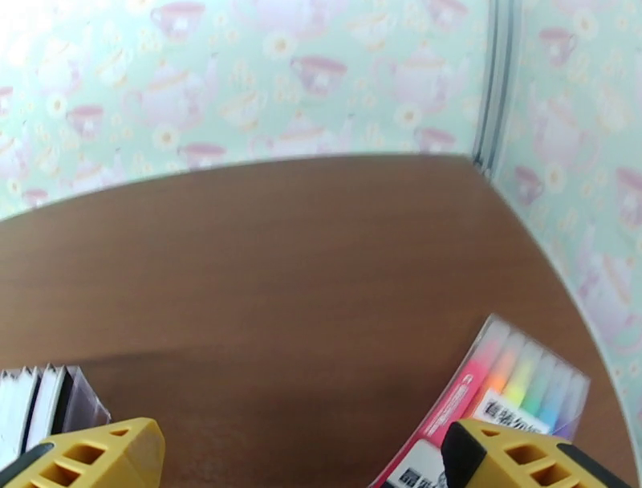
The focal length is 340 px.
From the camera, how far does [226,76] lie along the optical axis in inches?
13.71

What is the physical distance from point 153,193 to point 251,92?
16.8 cm

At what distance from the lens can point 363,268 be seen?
25.5 cm

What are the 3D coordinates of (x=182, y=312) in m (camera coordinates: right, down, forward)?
(-0.096, 0.034, 0.230)

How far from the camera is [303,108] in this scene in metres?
0.388

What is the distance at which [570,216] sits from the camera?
28.6cm

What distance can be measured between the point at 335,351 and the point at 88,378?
17.6 cm

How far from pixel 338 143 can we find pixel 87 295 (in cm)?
34.4

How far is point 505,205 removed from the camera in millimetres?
315

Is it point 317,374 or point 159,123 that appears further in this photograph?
point 159,123

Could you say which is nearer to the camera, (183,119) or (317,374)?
(317,374)

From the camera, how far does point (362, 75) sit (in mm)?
363

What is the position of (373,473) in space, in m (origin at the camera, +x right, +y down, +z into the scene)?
(0.031, 0.109, 0.151)

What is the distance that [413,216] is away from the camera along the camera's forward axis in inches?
11.87

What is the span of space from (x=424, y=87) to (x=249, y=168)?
247mm

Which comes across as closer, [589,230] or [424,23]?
[589,230]

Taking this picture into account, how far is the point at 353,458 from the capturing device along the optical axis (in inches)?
6.21

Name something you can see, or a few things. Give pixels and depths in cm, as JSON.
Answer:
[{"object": "marker pack", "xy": [502, 396], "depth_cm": 15.7}]
